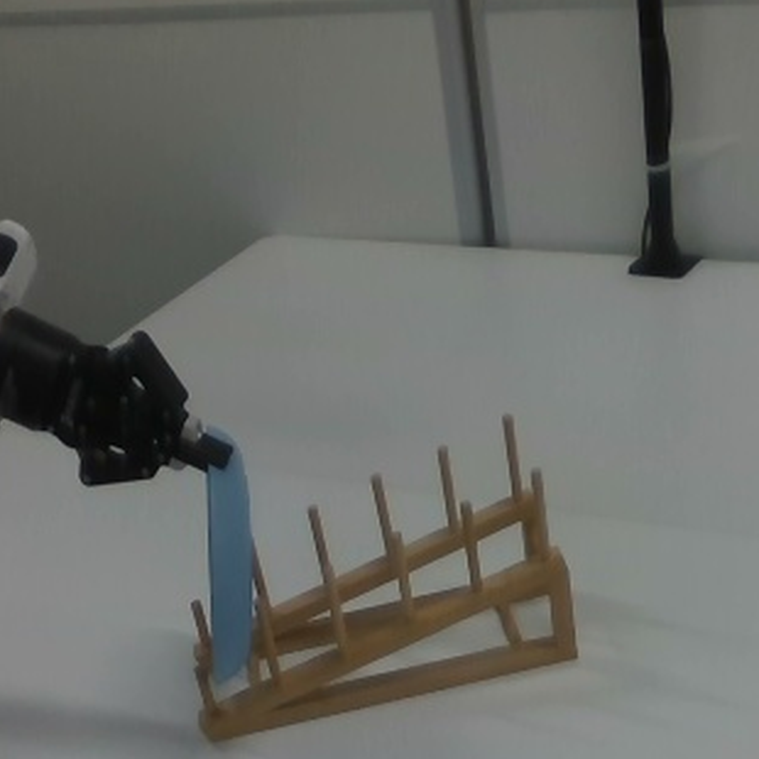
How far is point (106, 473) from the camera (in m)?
1.081
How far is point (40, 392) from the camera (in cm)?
102.0
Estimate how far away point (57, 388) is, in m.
1.032
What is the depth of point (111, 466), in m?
1.077
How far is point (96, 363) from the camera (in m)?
1.028
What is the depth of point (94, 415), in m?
1.053
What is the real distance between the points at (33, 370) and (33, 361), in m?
0.007
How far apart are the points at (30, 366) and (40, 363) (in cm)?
0.7
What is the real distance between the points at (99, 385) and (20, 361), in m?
0.055
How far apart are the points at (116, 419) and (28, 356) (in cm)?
7.3
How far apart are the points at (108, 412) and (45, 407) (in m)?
0.043
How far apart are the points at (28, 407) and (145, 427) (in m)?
0.081
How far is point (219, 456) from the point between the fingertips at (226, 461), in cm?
1.3
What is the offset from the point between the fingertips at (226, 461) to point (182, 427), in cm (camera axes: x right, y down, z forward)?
-2.8, -2.3, -1.9
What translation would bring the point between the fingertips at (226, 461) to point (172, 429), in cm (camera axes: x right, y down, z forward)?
-3.4, -2.1, -2.4
